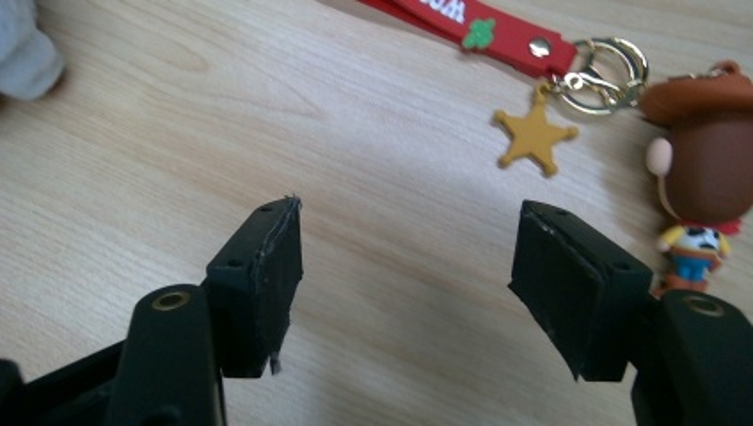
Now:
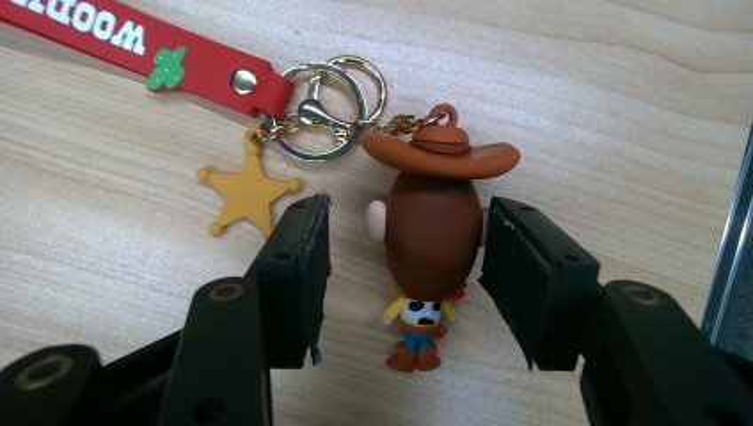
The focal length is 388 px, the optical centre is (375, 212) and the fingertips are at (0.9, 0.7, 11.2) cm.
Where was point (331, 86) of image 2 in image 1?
[601, 61]
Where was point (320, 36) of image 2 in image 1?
[593, 24]
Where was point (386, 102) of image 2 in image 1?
[647, 74]
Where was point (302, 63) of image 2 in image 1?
[584, 37]
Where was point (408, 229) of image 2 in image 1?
[703, 158]
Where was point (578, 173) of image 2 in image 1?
out of view
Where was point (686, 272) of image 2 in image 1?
out of view
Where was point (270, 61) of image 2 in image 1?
[560, 33]
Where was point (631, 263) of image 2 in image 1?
out of view
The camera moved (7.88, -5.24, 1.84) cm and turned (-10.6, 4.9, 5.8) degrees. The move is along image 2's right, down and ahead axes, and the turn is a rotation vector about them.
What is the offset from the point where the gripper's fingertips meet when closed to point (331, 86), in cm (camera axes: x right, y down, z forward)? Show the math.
Match in image 1: (601, 61)
Lens distortion: small
Corrected for the turn = (601, 61) rotated by (10.6, -4.9, -5.8) degrees = (558, -42)
Parallax in x = 558 - 331 = 227 px
Pixels from centre = 558 - 375 = 183 px
Depth = (focal length * move right - pixels from centre * move ahead) / parallax = (388 * 7.88 - 183 * 1.84) / 227 = (3057.44 - 336.72) / 227 = 2720.72 / 227 = 12.0 cm
Right of the camera = (x - centre x) * depth / focal length = (331 - 375) * 12.0 / 388 = -1.4 cm
Down from the camera = (y - centre y) * depth / focal length = (86 - 212) * 12.0 / 388 = -3.9 cm
Offset = (right, down, depth) - fingertips = (-1.4, -3.9, 12.0) - (0.9, 0.7, 11.2) = (-2.3, -4.6, 0.8) cm
Between the fingers? no
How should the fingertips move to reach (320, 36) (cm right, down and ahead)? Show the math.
Match in image 1: (593, 24)
Lens distortion: small
Corrected for the turn = (593, 24) rotated by (10.6, -4.9, -5.8) degrees = (549, -86)
Parallax in x = 549 - 320 = 229 px
Pixels from centre = 549 - 375 = 174 px
Depth = (focal length * move right - pixels from centre * move ahead) / parallax = (388 * 7.88 - 174 * 1.84) / 229 = (3057.44 - 320.16) / 229 = 2737.28 / 229 = 12.0 cm
Right of the camera = (x - centre x) * depth / focal length = (320 - 375) * 12.0 / 388 = -1.7 cm
Down from the camera = (y - centre y) * depth / focal length = (36 - 212) * 12.0 / 388 = -5.4 cm
Offset = (right, down, depth) - fingertips = (-1.7, -5.4, 12.0) - (0.9, 0.7, 11.2) = (-2.6, -6.1, 0.8) cm
Between the fingers? no
